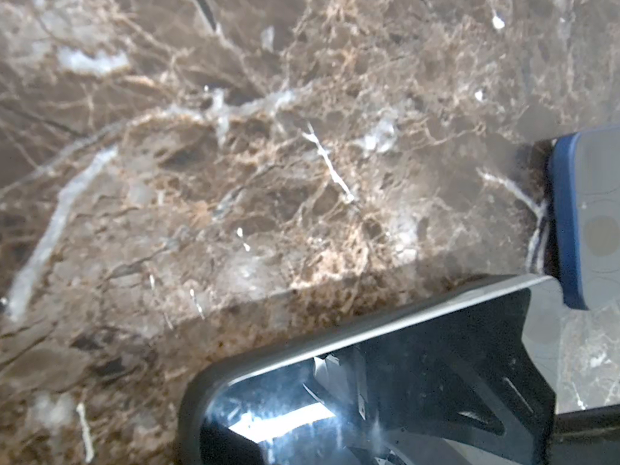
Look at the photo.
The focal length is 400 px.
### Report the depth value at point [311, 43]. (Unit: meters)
0.124 meters.

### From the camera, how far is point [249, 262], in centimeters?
10.7 centimeters.

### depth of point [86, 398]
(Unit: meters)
0.079 meters.

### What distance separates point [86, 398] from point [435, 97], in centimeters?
14.3 centimeters.

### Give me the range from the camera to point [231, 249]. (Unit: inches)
4.1 inches.

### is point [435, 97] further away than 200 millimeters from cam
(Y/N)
N.

